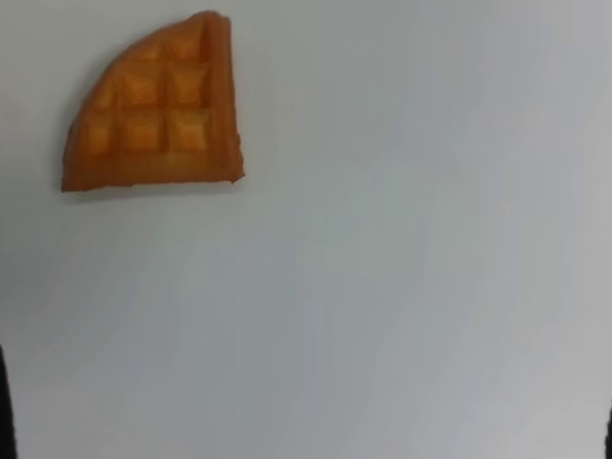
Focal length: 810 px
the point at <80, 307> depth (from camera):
389 millimeters
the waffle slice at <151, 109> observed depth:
380 millimeters
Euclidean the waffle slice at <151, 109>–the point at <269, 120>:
62 millimeters
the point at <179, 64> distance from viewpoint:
383 millimeters
